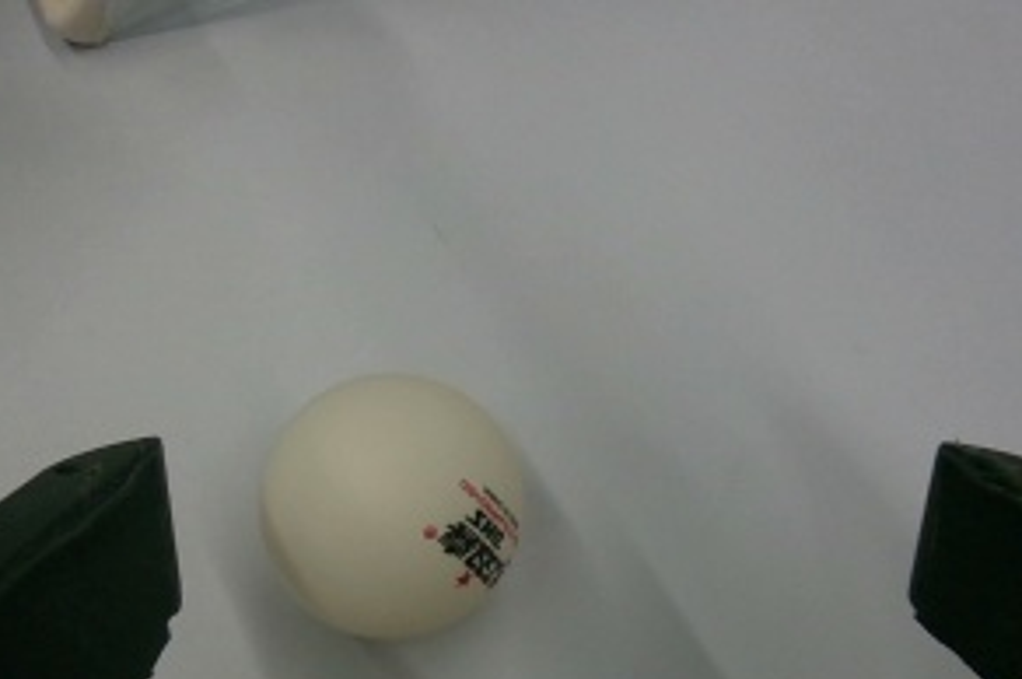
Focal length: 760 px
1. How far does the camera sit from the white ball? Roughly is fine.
4 inches
